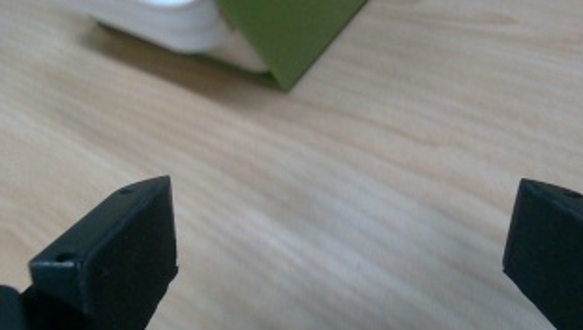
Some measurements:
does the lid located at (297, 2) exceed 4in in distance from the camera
Yes
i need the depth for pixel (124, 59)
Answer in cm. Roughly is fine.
22cm
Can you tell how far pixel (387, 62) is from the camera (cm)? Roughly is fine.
20cm
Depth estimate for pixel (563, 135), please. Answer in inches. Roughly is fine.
6in
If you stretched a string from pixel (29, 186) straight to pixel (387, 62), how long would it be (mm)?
168mm
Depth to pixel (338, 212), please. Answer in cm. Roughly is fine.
15cm
